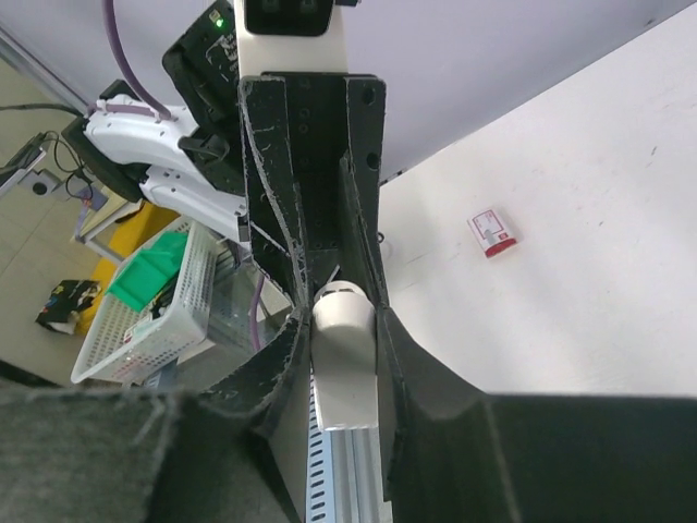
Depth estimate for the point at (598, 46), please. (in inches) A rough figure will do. 27 in
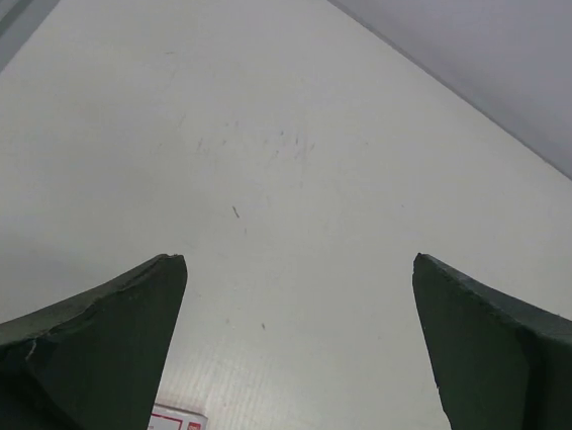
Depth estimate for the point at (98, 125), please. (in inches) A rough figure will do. 14 in
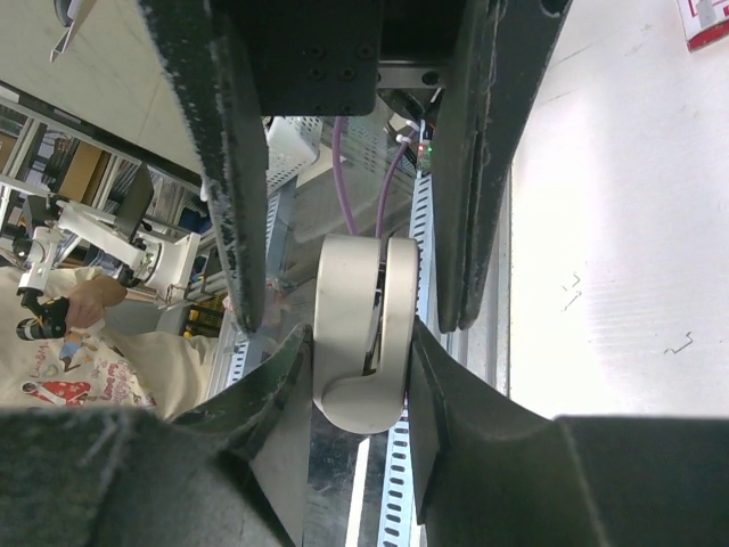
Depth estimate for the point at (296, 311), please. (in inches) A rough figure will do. 25 in
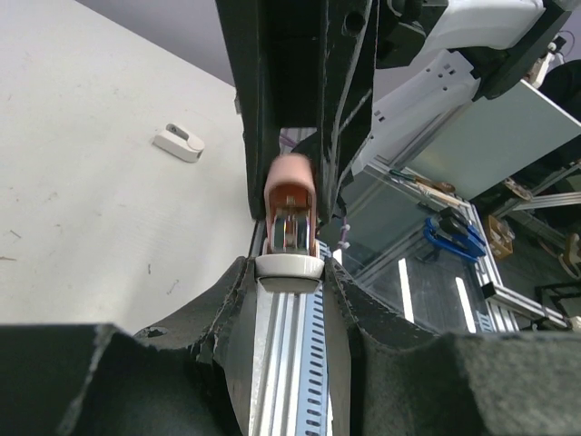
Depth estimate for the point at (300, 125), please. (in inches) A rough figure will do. 8 in
